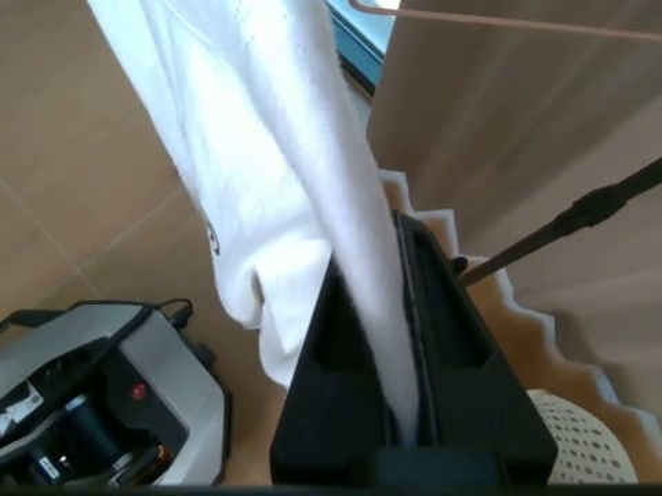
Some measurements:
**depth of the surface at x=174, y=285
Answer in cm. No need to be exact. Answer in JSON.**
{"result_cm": 117}

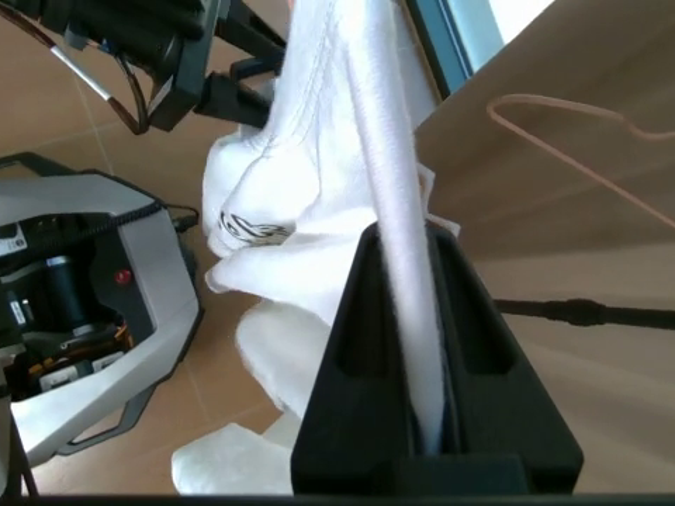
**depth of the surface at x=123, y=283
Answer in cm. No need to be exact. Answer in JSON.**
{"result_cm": 94}

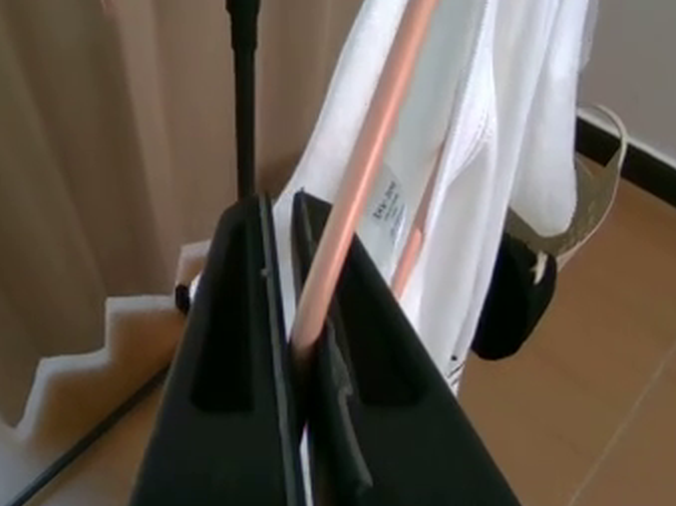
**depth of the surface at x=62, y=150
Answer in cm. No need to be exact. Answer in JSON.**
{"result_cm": 90}

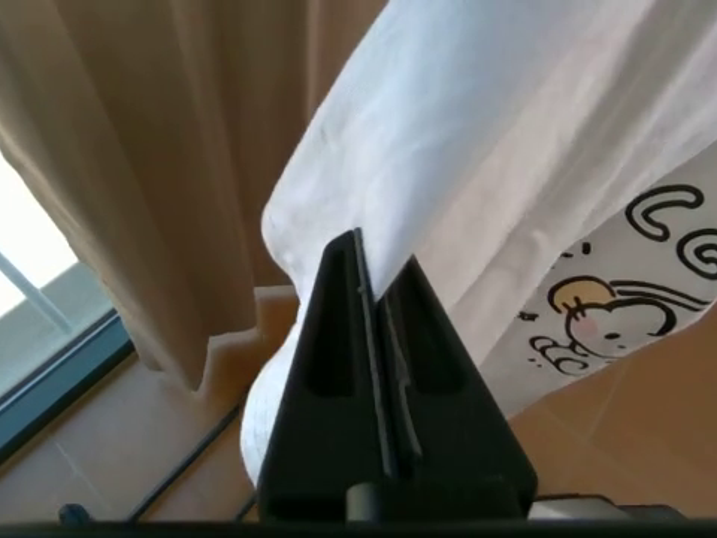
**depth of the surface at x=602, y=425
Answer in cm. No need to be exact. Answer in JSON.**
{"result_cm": 121}

